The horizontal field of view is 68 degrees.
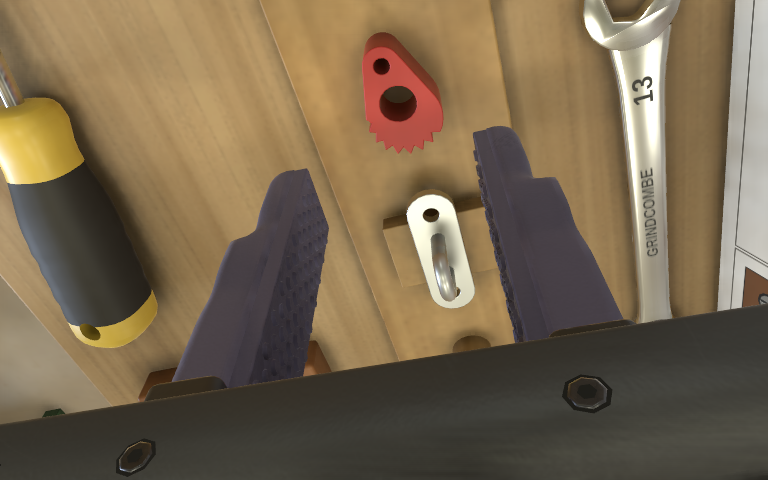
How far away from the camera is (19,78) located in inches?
7.93

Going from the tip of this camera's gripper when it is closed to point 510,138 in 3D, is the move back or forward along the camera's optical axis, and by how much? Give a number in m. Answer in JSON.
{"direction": "back", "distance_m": 0.018}

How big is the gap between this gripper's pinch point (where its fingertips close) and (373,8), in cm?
6.4

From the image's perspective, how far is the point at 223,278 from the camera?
11.5cm

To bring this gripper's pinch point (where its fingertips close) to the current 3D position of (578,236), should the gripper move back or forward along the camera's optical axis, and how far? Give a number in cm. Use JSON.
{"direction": "back", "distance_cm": 5.3}

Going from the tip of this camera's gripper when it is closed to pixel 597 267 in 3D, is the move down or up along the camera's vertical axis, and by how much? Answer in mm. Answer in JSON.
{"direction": "down", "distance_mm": 20}

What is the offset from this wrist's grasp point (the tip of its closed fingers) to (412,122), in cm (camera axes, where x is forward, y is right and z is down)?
(3.2, 0.6, -2.3)

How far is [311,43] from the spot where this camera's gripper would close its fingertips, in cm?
6.6

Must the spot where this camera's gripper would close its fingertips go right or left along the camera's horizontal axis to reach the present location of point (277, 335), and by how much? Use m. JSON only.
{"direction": "left", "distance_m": 0.023}

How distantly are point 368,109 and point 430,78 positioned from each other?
0.080 ft

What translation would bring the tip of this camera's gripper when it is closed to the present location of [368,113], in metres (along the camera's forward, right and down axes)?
(0.031, -0.008, -0.025)

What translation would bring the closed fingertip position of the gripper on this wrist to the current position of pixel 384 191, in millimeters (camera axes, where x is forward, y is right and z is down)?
(66, -3, -3)

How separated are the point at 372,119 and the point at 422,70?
23 mm

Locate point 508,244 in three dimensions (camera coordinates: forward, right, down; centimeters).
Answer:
(10.2, 2.2, 0.1)

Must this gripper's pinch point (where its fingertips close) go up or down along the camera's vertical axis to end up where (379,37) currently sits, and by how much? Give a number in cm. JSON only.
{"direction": "up", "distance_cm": 4.8}

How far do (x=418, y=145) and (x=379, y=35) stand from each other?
1.45 inches

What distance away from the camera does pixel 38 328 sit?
4.639ft

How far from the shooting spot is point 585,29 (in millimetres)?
184

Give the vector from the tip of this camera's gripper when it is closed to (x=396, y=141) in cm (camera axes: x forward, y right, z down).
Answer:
(3.6, 0.1, -1.7)

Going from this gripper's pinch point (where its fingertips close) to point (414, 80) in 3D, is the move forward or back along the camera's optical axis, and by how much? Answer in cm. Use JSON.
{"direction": "forward", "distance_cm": 2.5}
